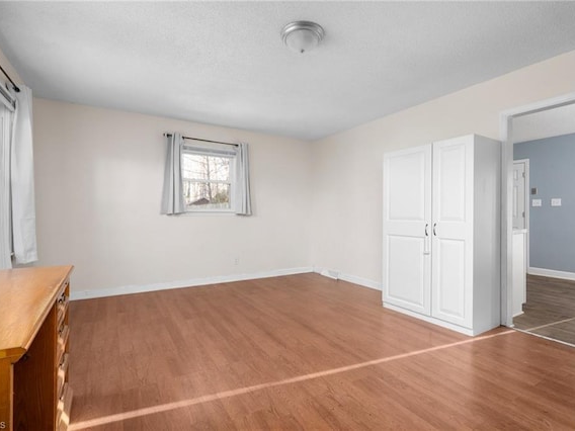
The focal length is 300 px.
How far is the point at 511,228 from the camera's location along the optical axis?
300cm

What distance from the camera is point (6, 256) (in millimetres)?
2265

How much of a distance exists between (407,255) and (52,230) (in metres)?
4.29

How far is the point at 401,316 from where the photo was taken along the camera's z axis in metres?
3.26

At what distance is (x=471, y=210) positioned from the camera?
275 centimetres

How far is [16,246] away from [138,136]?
6.62ft

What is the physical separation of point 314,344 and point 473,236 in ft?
5.72

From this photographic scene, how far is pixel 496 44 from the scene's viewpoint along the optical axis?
2431 mm

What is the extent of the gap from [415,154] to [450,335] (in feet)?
6.01

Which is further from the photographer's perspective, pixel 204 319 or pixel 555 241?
pixel 555 241

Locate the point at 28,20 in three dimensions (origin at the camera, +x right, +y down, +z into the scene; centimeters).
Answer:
(-185, -140, 213)

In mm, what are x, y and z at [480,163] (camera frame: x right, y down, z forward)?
(1809, -489, 2810)

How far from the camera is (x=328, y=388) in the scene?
191 cm

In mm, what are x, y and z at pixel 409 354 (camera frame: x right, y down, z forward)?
(967, 1106, 2375)

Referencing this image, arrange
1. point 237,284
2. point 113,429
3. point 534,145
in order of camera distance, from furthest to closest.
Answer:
point 534,145, point 237,284, point 113,429

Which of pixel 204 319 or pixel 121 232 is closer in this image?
pixel 204 319

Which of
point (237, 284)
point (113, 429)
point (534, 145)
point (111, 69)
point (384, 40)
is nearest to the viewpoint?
point (113, 429)

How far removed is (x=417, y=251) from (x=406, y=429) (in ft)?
6.47

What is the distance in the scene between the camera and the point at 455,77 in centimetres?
303

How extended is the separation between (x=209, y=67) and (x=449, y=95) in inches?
106

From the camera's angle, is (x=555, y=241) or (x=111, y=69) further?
(x=555, y=241)

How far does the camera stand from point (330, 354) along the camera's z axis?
2.37 metres

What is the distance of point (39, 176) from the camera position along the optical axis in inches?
144
